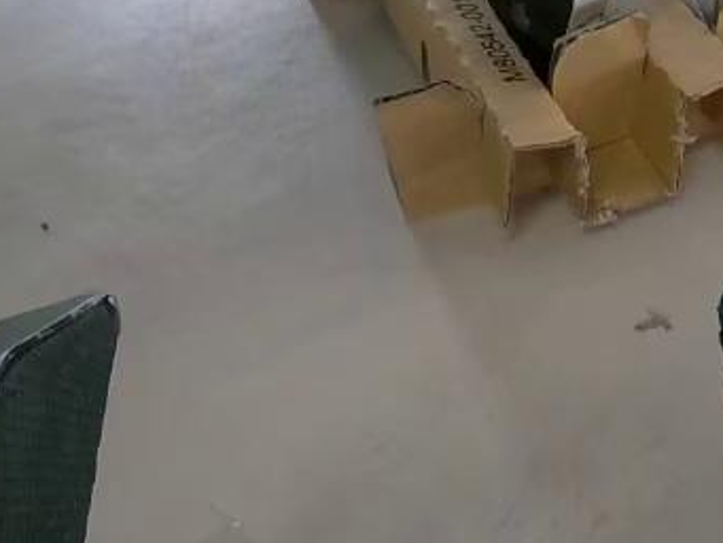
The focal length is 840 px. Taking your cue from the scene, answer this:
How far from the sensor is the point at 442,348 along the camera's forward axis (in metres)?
0.209

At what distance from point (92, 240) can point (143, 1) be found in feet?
0.434

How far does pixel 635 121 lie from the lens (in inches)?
8.89

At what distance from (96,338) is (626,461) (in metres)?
0.127

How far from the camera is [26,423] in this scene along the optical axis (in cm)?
7.4

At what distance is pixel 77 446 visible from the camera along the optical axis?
0.288 feet

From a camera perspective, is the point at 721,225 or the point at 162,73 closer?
the point at 721,225

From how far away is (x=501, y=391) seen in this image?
19.9 centimetres

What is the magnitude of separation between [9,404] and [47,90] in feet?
0.885

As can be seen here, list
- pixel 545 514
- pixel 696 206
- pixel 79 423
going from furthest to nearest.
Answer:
1. pixel 696 206
2. pixel 545 514
3. pixel 79 423

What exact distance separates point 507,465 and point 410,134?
0.279 feet

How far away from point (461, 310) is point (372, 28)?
5.18 inches

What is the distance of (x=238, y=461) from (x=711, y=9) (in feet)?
0.534

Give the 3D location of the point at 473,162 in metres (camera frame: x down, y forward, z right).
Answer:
(-0.029, 0.226, 0.030)

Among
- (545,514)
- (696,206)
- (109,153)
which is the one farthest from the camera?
(109,153)

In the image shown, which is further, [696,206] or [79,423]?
[696,206]

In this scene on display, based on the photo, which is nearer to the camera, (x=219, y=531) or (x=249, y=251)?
(x=219, y=531)

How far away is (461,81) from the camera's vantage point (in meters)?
0.229

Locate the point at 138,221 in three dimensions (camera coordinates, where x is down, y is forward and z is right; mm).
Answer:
(-16, 259, -69)

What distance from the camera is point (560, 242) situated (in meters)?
0.223

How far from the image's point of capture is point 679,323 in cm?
20.1

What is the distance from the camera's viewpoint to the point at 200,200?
10.24 inches

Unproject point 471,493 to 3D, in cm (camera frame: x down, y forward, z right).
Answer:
(4.8, 18.4, 2.4)
